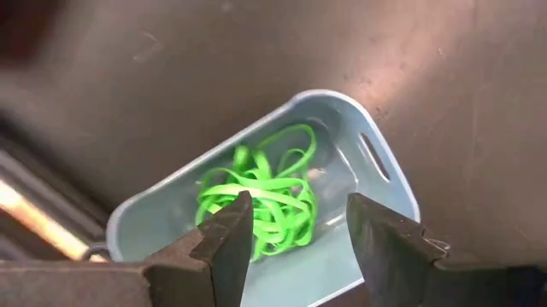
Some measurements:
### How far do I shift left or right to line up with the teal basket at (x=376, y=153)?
2.1 inches to the right.

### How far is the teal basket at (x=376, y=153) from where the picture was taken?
About 7.0 inches.

